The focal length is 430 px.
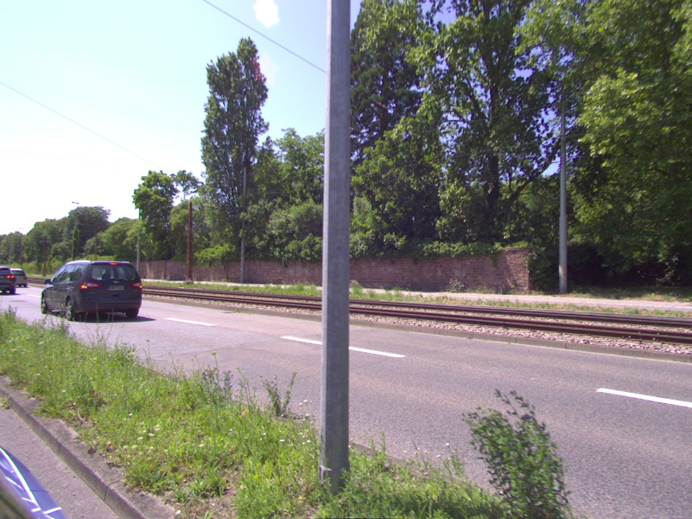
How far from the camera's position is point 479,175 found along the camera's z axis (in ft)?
80.0

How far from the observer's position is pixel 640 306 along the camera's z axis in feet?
52.8

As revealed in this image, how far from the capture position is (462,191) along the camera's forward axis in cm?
2285

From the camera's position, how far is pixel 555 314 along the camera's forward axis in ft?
49.3

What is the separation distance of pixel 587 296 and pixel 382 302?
9.70m

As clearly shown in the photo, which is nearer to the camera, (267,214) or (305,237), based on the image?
(305,237)

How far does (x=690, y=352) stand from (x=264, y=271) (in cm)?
3280

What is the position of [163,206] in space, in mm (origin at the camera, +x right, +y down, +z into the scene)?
(-21222, -6080, 51053)

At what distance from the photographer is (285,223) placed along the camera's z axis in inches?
1402

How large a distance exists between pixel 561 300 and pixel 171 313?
16890mm

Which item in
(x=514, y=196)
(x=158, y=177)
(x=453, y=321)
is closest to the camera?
(x=453, y=321)

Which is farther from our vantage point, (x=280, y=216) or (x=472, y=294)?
(x=280, y=216)

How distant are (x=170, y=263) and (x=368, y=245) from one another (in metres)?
34.1

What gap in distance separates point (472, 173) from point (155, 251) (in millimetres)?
43903

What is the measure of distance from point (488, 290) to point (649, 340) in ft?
45.9

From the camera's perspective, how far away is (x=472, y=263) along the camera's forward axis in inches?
920

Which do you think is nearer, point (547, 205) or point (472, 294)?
point (472, 294)

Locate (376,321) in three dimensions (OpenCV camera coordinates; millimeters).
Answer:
(935, 1790, 12861)

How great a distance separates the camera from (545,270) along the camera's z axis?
21.1 meters

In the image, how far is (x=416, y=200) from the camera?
29437 millimetres

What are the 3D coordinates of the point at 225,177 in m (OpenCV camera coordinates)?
(-11.23, -7.37, 40.55)

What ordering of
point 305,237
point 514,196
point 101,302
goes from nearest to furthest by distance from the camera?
point 101,302, point 514,196, point 305,237

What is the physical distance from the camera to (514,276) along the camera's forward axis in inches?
853
